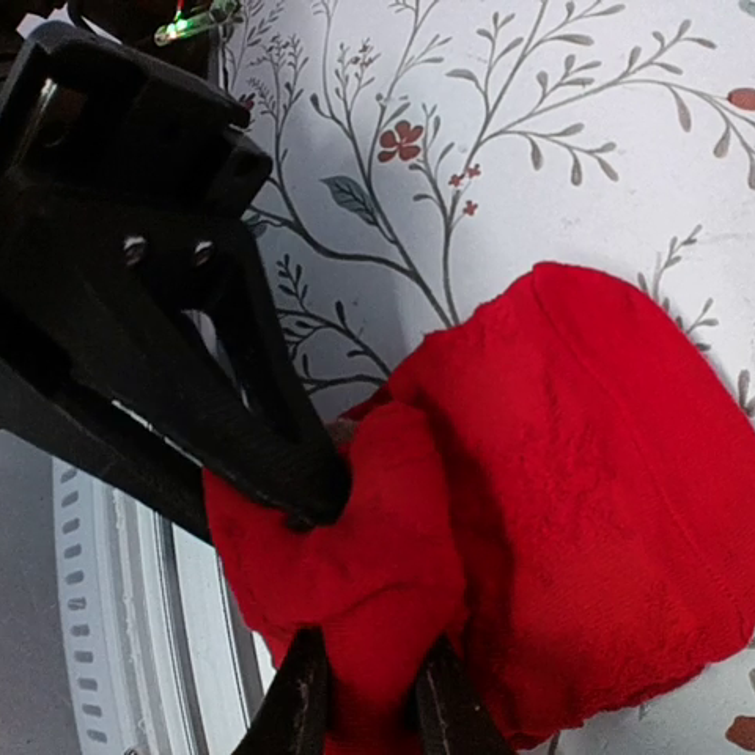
Q1. Horizontal alignment with the red knit @ (x=563, y=504) requires moving which way, left or right?
A: left
B: right
A1. B

Q2. To point directly at the red knit @ (x=563, y=504), which way does the arm need to shift in the wrist camera view, upward or downward?
A: down
B: up
A2. B

Q3. how far ahead along the gripper direction is the red knit @ (x=563, y=504)
A3. 8 millimetres

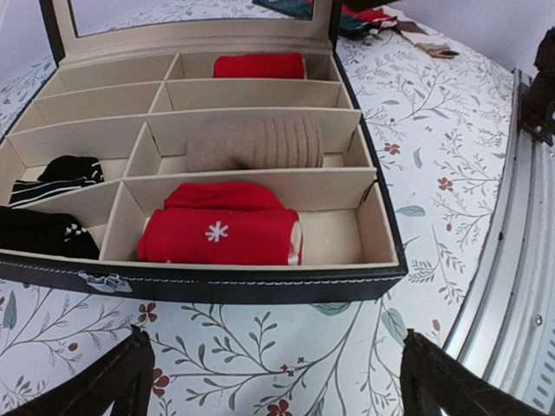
Q4. Horizontal alignment with the red knit @ (x=255, y=65) requires moving which way, left or right?
A: left
B: right
A4. A

Q5. To point directly at the red knit @ (x=255, y=65), which way does the arm need to shift in the wrist camera view, upward or downward?
A: down
B: up
A5. B

Q6. how far ahead along the gripper direction is the box @ (x=126, y=94)
A: 94 millimetres
B: 43 millimetres
C: 20 millimetres
D: 202 millimetres
A6. D

